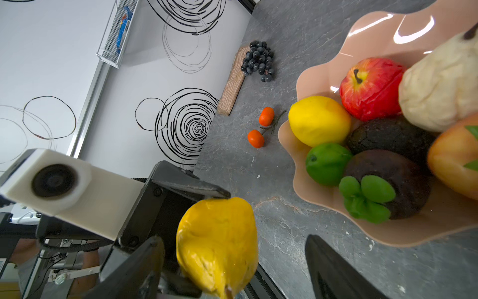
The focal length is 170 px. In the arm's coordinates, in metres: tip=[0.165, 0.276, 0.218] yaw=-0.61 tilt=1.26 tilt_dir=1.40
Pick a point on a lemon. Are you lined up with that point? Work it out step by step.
Lemon: pixel (217, 246)
Where the gripper would land, going straight down: (231, 243)
Error right in the image ~ 0.001 m
Error up in the image ~ -0.001 m
Image right, in the arm's axes = (cos(yaw), sin(yaw)) = (cos(-0.61), sin(-0.61)) = (0.820, -0.573)
Image up, in the arm's axes = (-sin(yaw), cos(yaw)) = (0.573, 0.820)
Move = error right * image right + error up * image up = 0.001 * (0.820, -0.573) + (-0.001) * (0.573, 0.820) = (0.000, -0.001) m
New position = tip + move = (0.165, 0.276) + (0.000, -0.001) = (0.165, 0.275) m
Distance to move = sqrt(0.000**2 + (-0.001)**2) = 0.001 m
Lined up (within 0.02 m)? 0.001 < 0.02, so yes
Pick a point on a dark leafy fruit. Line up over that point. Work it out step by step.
Dark leafy fruit: pixel (385, 181)
Where the gripper would land, going straight down: (231, 243)
Error right in the image ~ 0.059 m
Error up in the image ~ 0.043 m
Image right, in the arm's axes = (cos(yaw), sin(yaw)) = (cos(-0.61), sin(-0.61)) = (0.820, -0.573)
Image up, in the arm's axes = (-sin(yaw), cos(yaw)) = (0.573, 0.820)
Move = error right * image right + error up * image up = 0.059 * (0.820, -0.573) + 0.043 * (0.573, 0.820) = (0.073, 0.001) m
New position = tip + move = (0.165, 0.276) + (0.073, 0.001) = (0.238, 0.277) m
Distance to move = sqrt(0.073**2 + 0.001**2) = 0.073 m
Already lined up (within 0.02 m)? 0.073 >= 0.02, so no
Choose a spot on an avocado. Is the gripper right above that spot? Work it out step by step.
Avocado: pixel (390, 136)
Where the gripper would land, going straight down: (231, 243)
Error right in the image ~ 0.074 m
Error up in the image ~ 0.091 m
Image right, in the arm's axes = (cos(yaw), sin(yaw)) = (cos(-0.61), sin(-0.61)) = (0.820, -0.573)
Image up, in the arm's axes = (-sin(yaw), cos(yaw)) = (0.573, 0.820)
Move = error right * image right + error up * image up = 0.074 * (0.820, -0.573) + 0.091 * (0.573, 0.820) = (0.113, 0.032) m
New position = tip + move = (0.165, 0.276) + (0.113, 0.032) = (0.278, 0.308) m
Distance to move = sqrt(0.113**2 + 0.032**2) = 0.117 m
Lined up (within 0.02 m)? 0.117 >= 0.02, so no
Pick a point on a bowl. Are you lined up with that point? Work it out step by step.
Bowl: pixel (375, 34)
Where the gripper would land, going straight down: (231, 243)
Error right in the image ~ 0.113 m
Error up in the image ~ 0.227 m
Image right, in the arm's axes = (cos(yaw), sin(yaw)) = (cos(-0.61), sin(-0.61)) = (0.820, -0.573)
Image up, in the arm's axes = (-sin(yaw), cos(yaw)) = (0.573, 0.820)
Move = error right * image right + error up * image up = 0.113 * (0.820, -0.573) + 0.227 * (0.573, 0.820) = (0.223, 0.121) m
New position = tip + move = (0.165, 0.276) + (0.223, 0.121) = (0.388, 0.397) m
Distance to move = sqrt(0.223**2 + 0.121**2) = 0.254 m
Lined up (within 0.02 m)? 0.254 >= 0.02, so no
